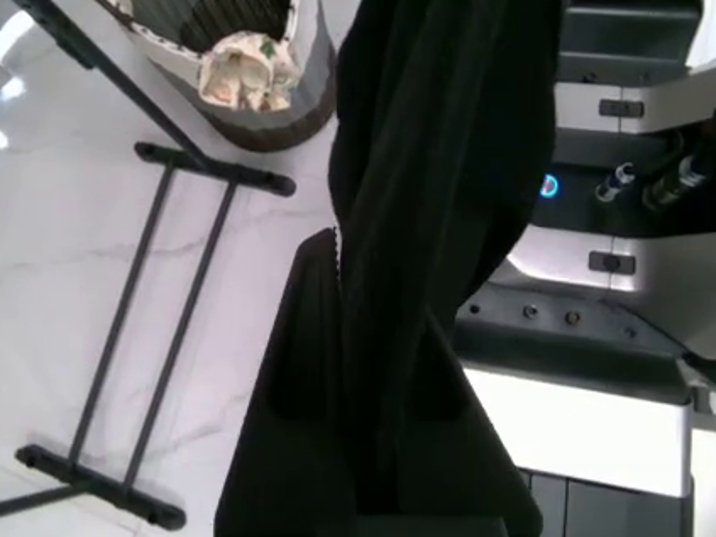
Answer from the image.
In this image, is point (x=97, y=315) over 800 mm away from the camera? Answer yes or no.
Yes.
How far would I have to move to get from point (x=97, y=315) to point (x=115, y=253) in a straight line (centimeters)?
15.0 cm.
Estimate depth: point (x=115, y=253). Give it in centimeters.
123.1 cm.
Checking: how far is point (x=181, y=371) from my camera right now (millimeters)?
1138 mm.
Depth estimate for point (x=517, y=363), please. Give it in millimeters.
352 mm.
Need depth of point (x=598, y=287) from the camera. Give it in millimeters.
366 mm.
